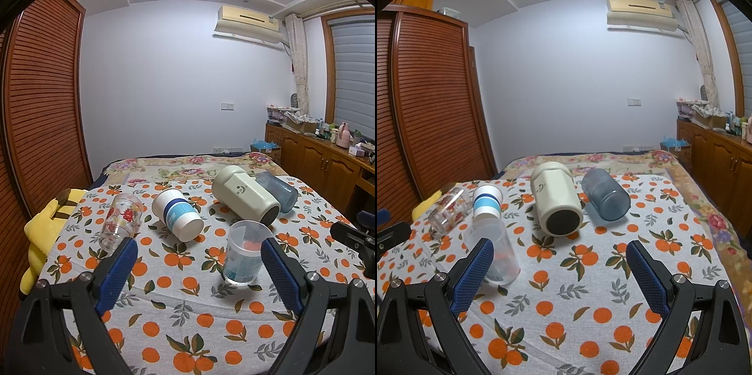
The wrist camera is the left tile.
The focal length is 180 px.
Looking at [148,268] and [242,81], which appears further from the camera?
[242,81]

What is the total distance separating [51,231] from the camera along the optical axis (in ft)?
1.34

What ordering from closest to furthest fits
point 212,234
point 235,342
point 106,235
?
1. point 235,342
2. point 106,235
3. point 212,234

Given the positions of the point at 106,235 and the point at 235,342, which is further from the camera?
the point at 106,235

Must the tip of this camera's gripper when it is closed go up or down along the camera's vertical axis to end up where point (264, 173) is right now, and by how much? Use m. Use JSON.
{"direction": "up", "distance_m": 0.074}

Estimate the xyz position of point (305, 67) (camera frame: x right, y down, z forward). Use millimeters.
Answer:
(1449, -1555, 1475)

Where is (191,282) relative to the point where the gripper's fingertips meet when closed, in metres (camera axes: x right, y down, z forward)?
(-0.005, 0.097, 0.096)

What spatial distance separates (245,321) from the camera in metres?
0.17

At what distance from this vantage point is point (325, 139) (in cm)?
141.1

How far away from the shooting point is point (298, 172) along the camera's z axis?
1636mm

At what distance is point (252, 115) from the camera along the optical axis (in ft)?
7.08

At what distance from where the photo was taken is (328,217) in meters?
0.33

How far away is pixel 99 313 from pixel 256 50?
2.68 meters

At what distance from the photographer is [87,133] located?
1.99 meters

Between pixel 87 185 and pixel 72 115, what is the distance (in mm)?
536

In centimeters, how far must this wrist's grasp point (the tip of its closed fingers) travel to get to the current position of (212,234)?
19.6

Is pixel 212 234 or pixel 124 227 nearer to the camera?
pixel 124 227

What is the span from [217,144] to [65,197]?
2.05 m

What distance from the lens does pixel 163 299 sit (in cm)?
20.0

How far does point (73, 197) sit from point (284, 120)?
2.20 m

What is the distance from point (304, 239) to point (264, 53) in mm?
2539

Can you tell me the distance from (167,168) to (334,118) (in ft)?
6.44

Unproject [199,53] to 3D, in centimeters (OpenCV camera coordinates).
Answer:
(11.5, -164.3, 170.1)

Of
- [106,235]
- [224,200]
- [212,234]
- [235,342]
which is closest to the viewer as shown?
[235,342]

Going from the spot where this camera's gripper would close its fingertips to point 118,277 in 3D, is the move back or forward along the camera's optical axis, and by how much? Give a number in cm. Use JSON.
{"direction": "back", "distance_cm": 4.7}

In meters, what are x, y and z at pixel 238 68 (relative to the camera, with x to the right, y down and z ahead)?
(0.620, -1.530, 1.832)

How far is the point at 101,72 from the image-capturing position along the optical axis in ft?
5.42
